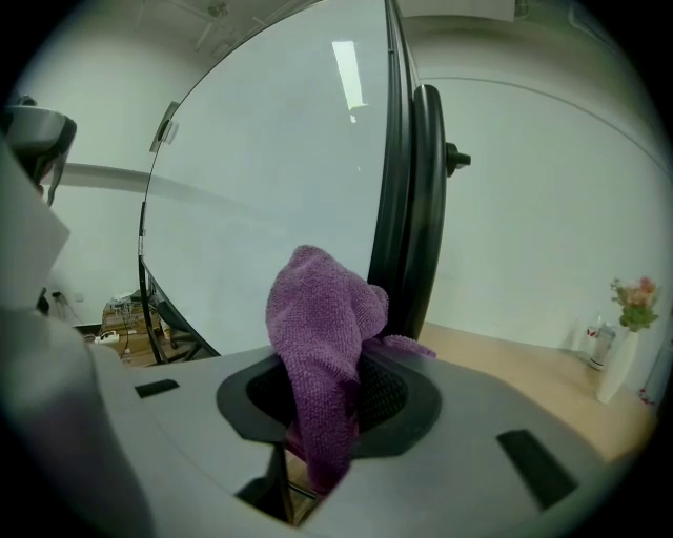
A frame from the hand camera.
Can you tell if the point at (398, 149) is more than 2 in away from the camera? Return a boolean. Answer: true
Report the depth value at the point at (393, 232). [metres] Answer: approximately 0.103 m
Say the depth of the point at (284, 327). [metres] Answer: approximately 0.070 m
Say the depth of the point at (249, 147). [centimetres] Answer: approximately 16.0 cm
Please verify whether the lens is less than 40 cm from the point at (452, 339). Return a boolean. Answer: false
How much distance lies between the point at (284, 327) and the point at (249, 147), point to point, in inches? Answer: approximately 8.5 in
